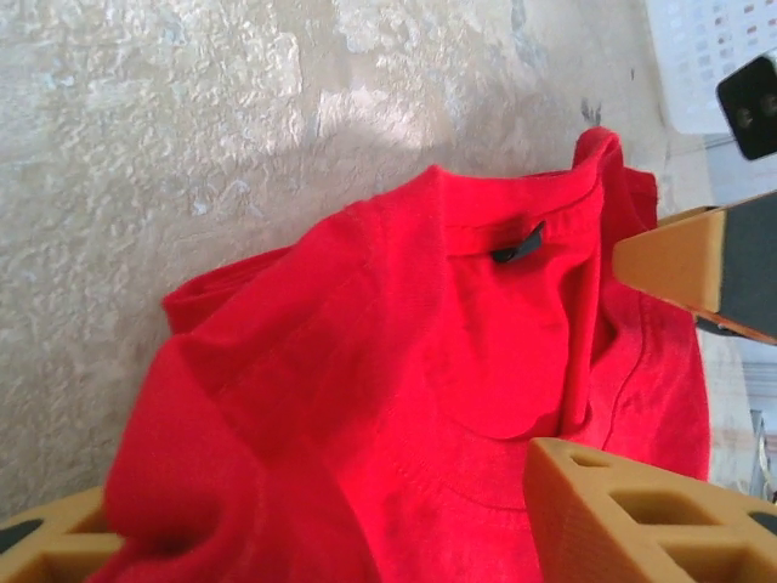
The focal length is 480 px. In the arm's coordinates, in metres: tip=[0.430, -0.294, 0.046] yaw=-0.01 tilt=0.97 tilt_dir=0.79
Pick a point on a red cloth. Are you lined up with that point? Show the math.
Red cloth: pixel (352, 385)
Going straight down, the gripper lands at: (342, 452)
Error right in the picture ≈ 0.001 m
Error up in the picture ≈ 0.015 m
Picture right, in the arm's axes = (cos(yaw), sin(yaw)) = (cos(-0.01), sin(-0.01)) = (1.000, -0.010)
Picture up, in the arm's axes = (-sin(yaw), cos(yaw)) = (0.010, 1.000)
Move = error right × picture right + error up × picture up = 0.001 × (1.000, -0.010) + 0.015 × (0.010, 1.000) = (0.001, 0.015) m
Goal = tip + move = (0.430, -0.294) + (0.001, 0.015) = (0.431, -0.279) m
Length of the move = √(0.001² + 0.015²) = 0.015 m
Lined up (within 0.02 m)? 0.015 < 0.02, so yes
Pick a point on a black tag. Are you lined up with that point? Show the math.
Black tag: pixel (503, 255)
Going straight down, the gripper lands at: (342, 452)
Error right in the picture ≈ 0.060 m
Error up in the picture ≈ 0.055 m
Picture right, in the arm's axes = (cos(yaw), sin(yaw)) = (cos(-0.01), sin(-0.01)) = (1.000, -0.010)
Picture up, in the arm's axes = (-sin(yaw), cos(yaw)) = (0.010, 1.000)
Move = error right × picture right + error up × picture up = 0.060 × (1.000, -0.010) + 0.055 × (0.010, 1.000) = (0.061, 0.054) m
Goal = tip + move = (0.430, -0.294) + (0.061, 0.054) = (0.491, -0.240) m
Length of the move = √(0.061² + 0.054²) = 0.081 m
Lined up (within 0.02 m)? 0.081 ≥ 0.02, so no
